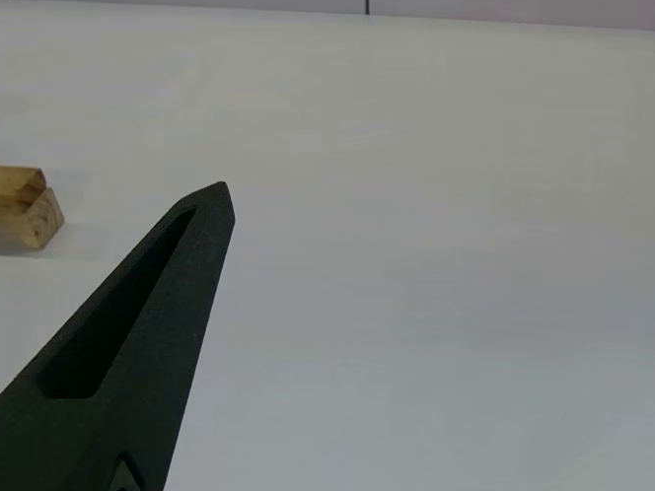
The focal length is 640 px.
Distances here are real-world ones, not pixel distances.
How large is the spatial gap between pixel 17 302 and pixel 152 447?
0.331 meters

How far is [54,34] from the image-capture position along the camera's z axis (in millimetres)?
676

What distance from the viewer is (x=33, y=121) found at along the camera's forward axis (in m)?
0.542

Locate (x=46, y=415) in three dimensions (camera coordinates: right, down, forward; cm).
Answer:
(-3.1, 1.9, 7.7)

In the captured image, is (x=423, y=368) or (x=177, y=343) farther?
(x=423, y=368)

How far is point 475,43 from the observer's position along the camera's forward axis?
61.2 cm

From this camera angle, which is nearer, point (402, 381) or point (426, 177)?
point (402, 381)

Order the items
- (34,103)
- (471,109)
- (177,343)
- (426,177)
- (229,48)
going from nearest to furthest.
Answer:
(177,343), (426,177), (471,109), (34,103), (229,48)

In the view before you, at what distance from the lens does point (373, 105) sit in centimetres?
52.8

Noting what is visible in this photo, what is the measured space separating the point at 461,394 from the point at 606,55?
0.420 m

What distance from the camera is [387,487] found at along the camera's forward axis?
0.276 meters

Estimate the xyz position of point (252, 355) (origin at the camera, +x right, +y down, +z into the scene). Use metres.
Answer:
(-0.037, 0.057, 0.340)

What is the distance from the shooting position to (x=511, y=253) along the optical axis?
0.380 m

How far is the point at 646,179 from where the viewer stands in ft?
1.391

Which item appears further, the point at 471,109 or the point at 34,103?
the point at 34,103

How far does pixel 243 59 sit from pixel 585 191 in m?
0.347

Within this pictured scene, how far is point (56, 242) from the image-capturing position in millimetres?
424

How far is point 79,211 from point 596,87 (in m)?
0.422

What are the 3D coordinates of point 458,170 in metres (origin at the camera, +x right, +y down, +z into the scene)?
(0.096, -0.055, 0.451)

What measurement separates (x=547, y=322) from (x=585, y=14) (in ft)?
1.404

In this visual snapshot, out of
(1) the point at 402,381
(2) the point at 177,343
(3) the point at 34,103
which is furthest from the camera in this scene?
(3) the point at 34,103

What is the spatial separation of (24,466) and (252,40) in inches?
24.17

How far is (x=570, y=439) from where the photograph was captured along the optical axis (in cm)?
28.3
